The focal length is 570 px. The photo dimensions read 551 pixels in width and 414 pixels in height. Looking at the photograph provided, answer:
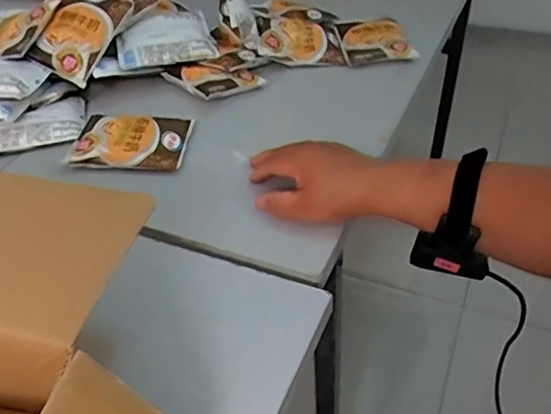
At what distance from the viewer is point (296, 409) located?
1.11 m

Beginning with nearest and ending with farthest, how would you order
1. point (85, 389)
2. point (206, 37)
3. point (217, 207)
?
point (85, 389), point (217, 207), point (206, 37)

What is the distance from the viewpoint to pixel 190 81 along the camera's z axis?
2.488 feet

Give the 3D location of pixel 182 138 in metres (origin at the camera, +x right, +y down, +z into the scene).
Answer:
(-0.110, -0.082, 0.679)

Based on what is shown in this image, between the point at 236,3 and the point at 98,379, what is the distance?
0.60 metres

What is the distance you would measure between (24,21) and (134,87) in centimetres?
16.0

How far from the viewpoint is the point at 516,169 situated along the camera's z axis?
1.598 ft

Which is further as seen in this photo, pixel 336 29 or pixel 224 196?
pixel 336 29

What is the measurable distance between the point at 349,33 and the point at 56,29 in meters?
0.42

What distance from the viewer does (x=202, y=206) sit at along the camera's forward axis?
59.7cm

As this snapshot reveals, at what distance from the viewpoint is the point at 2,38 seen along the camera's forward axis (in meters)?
0.75

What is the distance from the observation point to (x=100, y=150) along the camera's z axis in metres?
0.65

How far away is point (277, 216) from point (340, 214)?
6.8 cm

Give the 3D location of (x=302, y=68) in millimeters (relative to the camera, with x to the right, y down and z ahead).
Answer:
(38, -199, 818)

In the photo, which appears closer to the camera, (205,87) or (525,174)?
(525,174)

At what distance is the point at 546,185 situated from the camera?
470mm

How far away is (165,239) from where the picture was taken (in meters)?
0.56

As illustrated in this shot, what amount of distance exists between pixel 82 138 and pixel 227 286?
0.898 ft

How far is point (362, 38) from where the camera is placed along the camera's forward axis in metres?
0.86

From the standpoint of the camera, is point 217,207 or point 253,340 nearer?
point 253,340

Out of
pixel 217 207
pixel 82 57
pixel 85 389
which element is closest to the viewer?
pixel 85 389

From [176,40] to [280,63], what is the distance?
0.15 metres

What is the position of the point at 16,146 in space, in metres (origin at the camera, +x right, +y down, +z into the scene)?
(-0.309, -0.072, 0.682)
